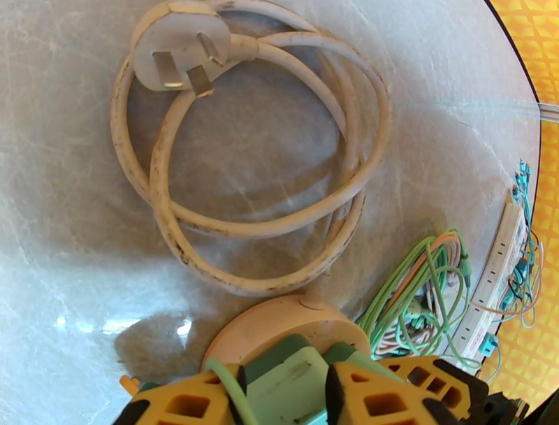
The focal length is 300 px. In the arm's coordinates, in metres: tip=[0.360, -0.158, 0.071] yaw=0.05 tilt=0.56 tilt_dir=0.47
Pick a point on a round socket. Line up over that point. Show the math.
Round socket: pixel (280, 321)
Going straight down, the gripper lands at: (223, 295)
Offset right in the image: about 0.018 m
Offset up in the image: about -0.007 m
Image right, in the arm's axes = (cos(yaw), sin(yaw)) = (cos(0.05), sin(0.05)) = (0.999, 0.050)
Image up, in the arm's axes = (-sin(yaw), cos(yaw)) = (-0.050, 0.999)
Move = offset right * image right + offset up * image up = 0.018 * (0.999, 0.050) + (-0.007) * (-0.050, 0.999) = (0.018, -0.006) m
Target = tip + move = (0.360, -0.158) + (0.018, -0.006) = (0.378, -0.164) m
Distance to move = sqrt(0.018^2 + (-0.006)^2) = 0.019 m
Lined up to begin with (within 0.02 m)? 0.019 < 0.02, so yes
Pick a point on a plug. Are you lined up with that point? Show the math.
Plug: pixel (286, 381)
Going straight down, the gripper lands at: (223, 295)
Offset right in the image: about 0.006 m
Offset up in the image: about -0.018 m
Image right, in the arm's axes = (cos(yaw), sin(yaw)) = (cos(0.05), sin(0.05)) = (0.999, 0.050)
Image up, in the arm's axes = (-sin(yaw), cos(yaw)) = (-0.050, 0.999)
Move = offset right * image right + offset up * image up = 0.006 * (0.999, 0.050) + (-0.018) * (-0.050, 0.999) = (0.007, -0.018) m
Target = tip + move = (0.360, -0.158) + (0.007, -0.018) = (0.367, -0.176) m
Distance to move = sqrt(0.007^2 + (-0.018)^2) = 0.019 m
Lined up (within 0.02 m)? 0.019 < 0.02, so yes
